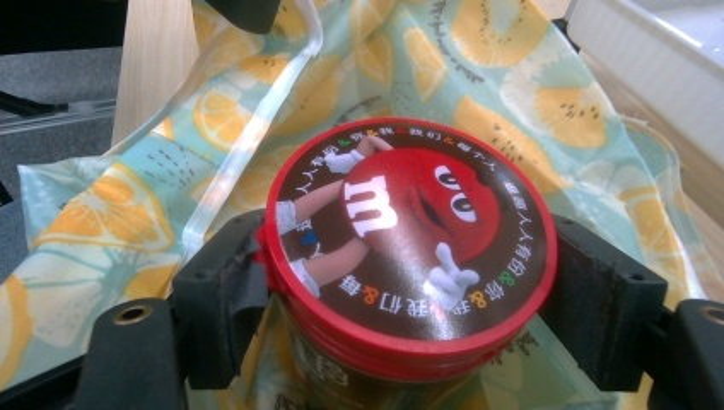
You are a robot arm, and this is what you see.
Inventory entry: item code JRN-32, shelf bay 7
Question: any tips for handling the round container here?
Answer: Grip it firmly around the body below the lid and keep it upright so the lid doesn't come loose.

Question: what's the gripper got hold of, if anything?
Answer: the M&M's jar, between its fingers

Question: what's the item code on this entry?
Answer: JRN-32

Question: How much extra distance from the camera does the spot at pixel (320, 45) have compared with the red-lidded candy jar at pixel (410, 248)? Answer in centimeters.
Answer: 8.0

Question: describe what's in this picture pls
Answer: A round M&M's container with a red-rimmed lid showing the red M&M character sits between two black gripper fingers, with a light blue fabric printed with orange fruit slices around it.

